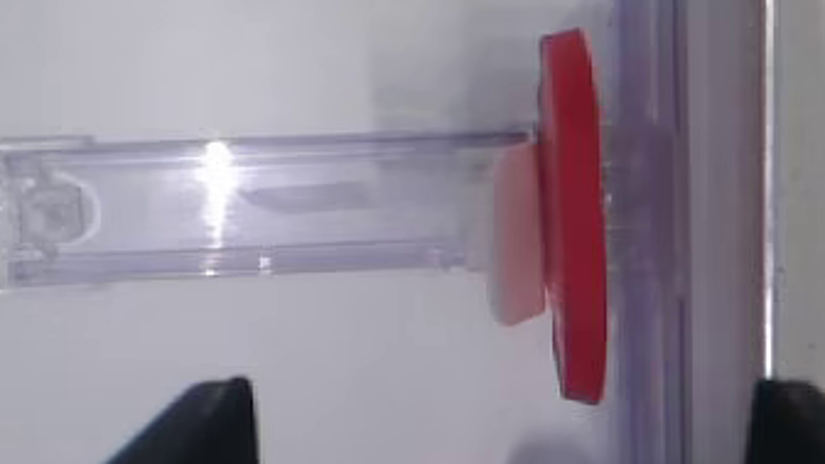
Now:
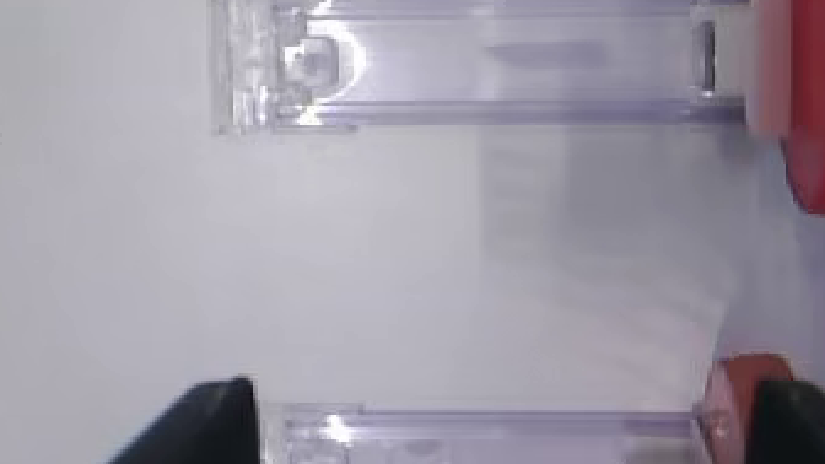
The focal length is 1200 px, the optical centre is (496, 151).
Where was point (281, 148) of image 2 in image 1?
[24, 307]
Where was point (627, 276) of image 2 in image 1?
[404, 420]
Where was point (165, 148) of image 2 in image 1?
out of view
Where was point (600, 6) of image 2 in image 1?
[360, 145]
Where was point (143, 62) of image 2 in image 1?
out of view
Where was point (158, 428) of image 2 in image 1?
on the gripper
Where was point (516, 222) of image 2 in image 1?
[285, 371]
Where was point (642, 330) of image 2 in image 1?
out of view
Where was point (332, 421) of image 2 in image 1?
out of view
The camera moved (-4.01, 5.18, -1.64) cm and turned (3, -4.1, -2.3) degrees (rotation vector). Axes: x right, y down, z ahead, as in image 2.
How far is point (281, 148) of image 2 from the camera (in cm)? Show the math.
Same point in image 1: (24, 307)
Lens distortion: small
With the camera's turn undone = (24, 307) rotated by (-3, 4.1, 2.3) degrees = (110, 350)
Disparity in y = 350 − 148 = 202 px
Pixels from centre = 350 − 151 = 199 px
Depth = (focal length × move down − pixels from centre × move ahead) / disparity = (1200 × 5.18 − 199 × (-1.64)) / 202 = (6216 − (-326.36)) / 202 = 6542.36 / 202 = 32.4 cm
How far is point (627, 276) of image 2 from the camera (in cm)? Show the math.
Same point in image 1: (404, 420)
Lens distortion: small
With the camera's turn undone = (404, 420) rotated by (-3, 4.1, 2.3) degrees = (477, 484)
Disparity in y = 484 − 276 = 208 px
Pixels from centre = 484 − 151 = 333 px
Depth = (focal length × move down − pixels from centre × move ahead) / disparity = (1200 × 5.18 − 333 × (-1.64)) / 208 = (6216 − (-546.12)) / 208 = 6762.12 / 208 = 32.5 cm
